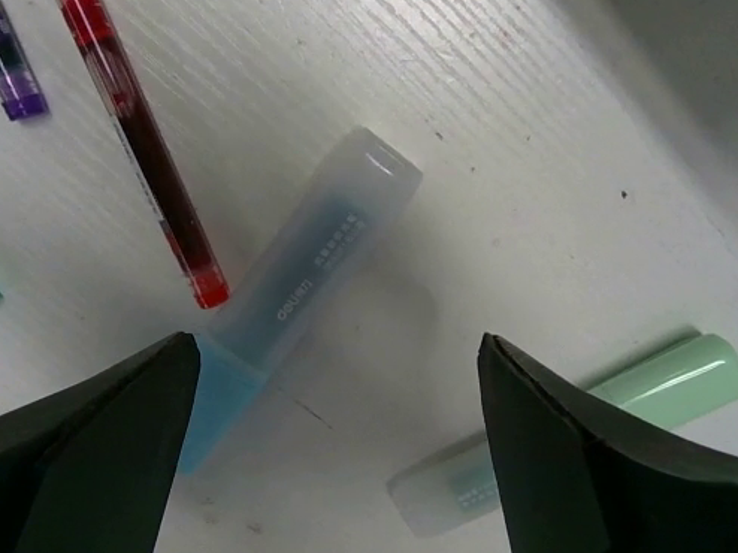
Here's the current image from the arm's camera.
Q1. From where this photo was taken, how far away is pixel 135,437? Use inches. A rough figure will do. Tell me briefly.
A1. Looking through the camera, pixel 135,437 is about 4 in away.

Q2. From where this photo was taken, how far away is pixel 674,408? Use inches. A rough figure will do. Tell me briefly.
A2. Looking through the camera, pixel 674,408 is about 7 in away.

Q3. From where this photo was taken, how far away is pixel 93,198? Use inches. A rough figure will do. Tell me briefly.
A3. Looking through the camera, pixel 93,198 is about 6 in away.

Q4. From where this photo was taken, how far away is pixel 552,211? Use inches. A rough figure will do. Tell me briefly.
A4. Looking through the camera, pixel 552,211 is about 7 in away.

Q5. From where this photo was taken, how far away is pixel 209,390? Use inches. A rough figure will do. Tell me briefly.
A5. Looking through the camera, pixel 209,390 is about 7 in away.

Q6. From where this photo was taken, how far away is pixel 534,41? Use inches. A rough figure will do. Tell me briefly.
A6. Looking through the camera, pixel 534,41 is about 6 in away.

